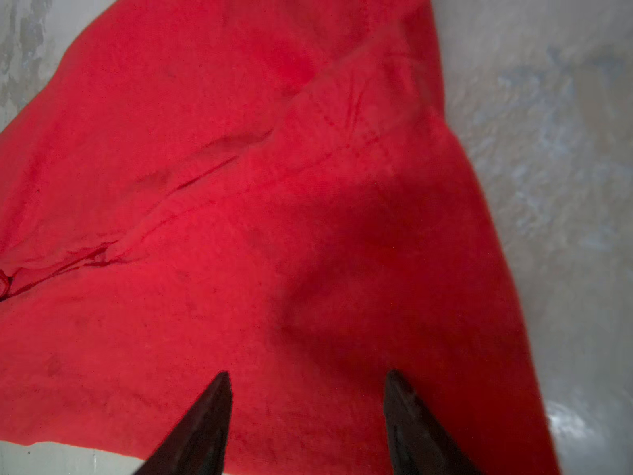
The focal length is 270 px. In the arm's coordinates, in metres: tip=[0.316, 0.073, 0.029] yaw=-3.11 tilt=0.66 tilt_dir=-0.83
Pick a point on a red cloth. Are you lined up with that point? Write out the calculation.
Red cloth: pixel (223, 205)
Where the gripper would land, going straight down: (320, 377)
Offset right in the picture ~ -0.045 m
Offset up in the picture ~ 0.065 m
Picture right, in the arm's axes = (cos(yaw), sin(yaw)) = (cos(-3.11), sin(-3.11)) = (-1.000, -0.032)
Picture up, in the arm's axes = (-sin(yaw), cos(yaw)) = (0.032, -1.000)
Move = offset right * picture right + offset up * picture up = -0.045 * (-1.000, -0.032) + 0.065 * (0.032, -1.000) = (0.047, -0.064) m
New position = tip + move = (0.316, 0.073) + (0.047, -0.064) = (0.363, 0.009) m
Length of the move = sqrt(0.047**2 + (-0.064)**2) = 0.079 m
Lined up (within 0.02 m)? 0.079 >= 0.02, so no
